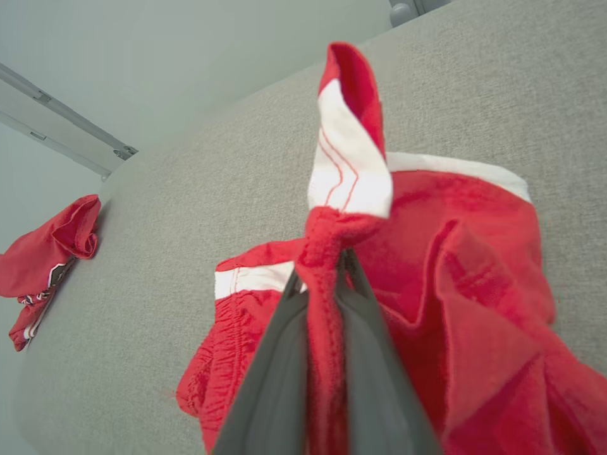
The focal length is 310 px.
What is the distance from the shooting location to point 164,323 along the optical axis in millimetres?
285

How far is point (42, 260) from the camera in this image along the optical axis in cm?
46.3

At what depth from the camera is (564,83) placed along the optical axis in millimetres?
168

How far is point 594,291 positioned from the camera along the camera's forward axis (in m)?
0.125

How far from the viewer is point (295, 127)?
0.970 feet

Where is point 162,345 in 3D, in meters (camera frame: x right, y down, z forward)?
(-0.123, 0.103, 0.276)

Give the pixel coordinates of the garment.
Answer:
(480,253)

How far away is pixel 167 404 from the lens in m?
0.248

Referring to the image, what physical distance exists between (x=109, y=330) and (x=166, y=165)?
22.1cm

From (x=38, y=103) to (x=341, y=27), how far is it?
884 millimetres

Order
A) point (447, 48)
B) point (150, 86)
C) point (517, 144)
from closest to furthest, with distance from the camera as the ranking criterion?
point (517, 144) < point (447, 48) < point (150, 86)

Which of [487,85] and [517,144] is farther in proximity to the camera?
[487,85]

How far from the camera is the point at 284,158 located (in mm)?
280

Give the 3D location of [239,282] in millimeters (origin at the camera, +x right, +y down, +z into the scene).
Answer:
(-37, 33, 188)

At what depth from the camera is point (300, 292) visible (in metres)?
0.080

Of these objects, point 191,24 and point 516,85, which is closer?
point 516,85

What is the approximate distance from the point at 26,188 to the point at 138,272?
759 millimetres

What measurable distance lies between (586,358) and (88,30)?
925 millimetres
